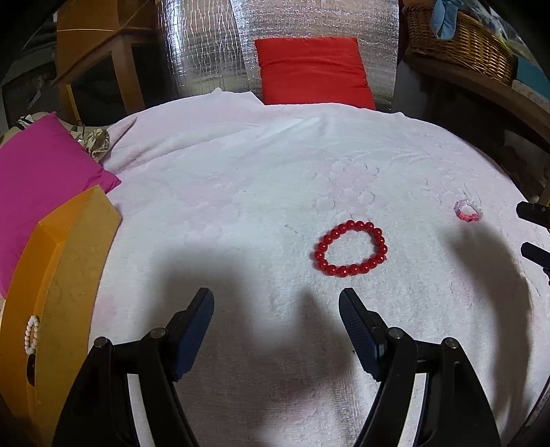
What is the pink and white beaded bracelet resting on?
It is resting on a surface covered with a white cloth.
depth from camera for the point at (288, 221)
A rough figure will do.
21 cm.
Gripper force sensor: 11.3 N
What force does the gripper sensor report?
The gripper sensor reports a force of 11.3 N.
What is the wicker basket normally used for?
Holding or storing things
Distance of the spot at (240, 179) from the lens? A rough figure will do.
26 cm.
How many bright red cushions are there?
One
